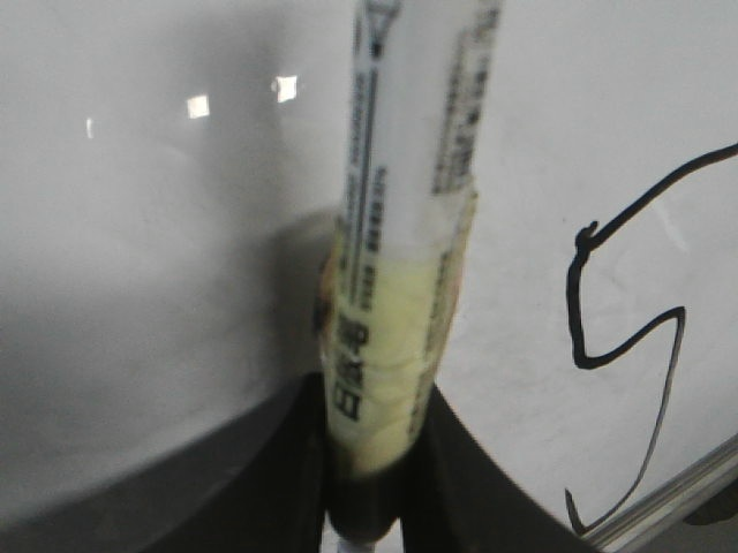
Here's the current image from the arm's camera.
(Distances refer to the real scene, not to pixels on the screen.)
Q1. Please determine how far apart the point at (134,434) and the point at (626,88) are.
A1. 13.4 centimetres.

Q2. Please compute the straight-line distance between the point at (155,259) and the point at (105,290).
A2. 0.9 centimetres.

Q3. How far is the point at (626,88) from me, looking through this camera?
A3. 14.0 centimetres.

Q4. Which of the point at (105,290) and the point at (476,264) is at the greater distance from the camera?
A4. The point at (476,264).

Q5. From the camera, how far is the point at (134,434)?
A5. 10.7 centimetres.

